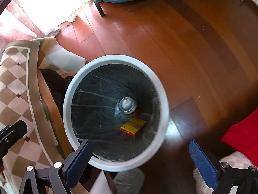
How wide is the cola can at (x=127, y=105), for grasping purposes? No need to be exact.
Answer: 5 cm
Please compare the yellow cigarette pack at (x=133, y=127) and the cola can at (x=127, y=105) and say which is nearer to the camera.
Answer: the cola can
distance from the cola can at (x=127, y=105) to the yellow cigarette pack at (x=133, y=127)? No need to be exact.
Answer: 10 cm
